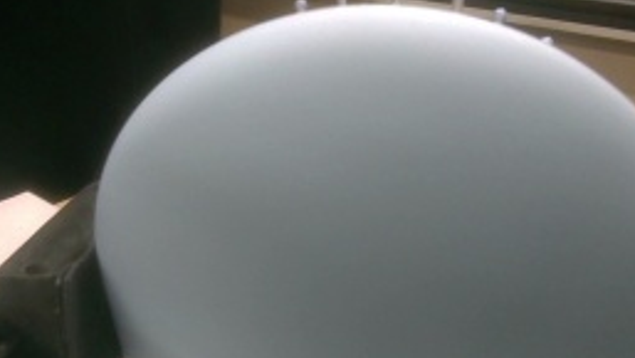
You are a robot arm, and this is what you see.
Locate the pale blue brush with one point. (401,240)
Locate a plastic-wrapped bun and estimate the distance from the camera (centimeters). I can't spot any plastic-wrapped bun.
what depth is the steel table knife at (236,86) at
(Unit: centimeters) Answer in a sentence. I don't see a steel table knife.
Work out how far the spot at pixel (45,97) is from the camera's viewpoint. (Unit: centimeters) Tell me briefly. 124.5 centimetres or so.
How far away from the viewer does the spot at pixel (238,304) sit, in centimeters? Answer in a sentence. That's 6.4 centimetres.
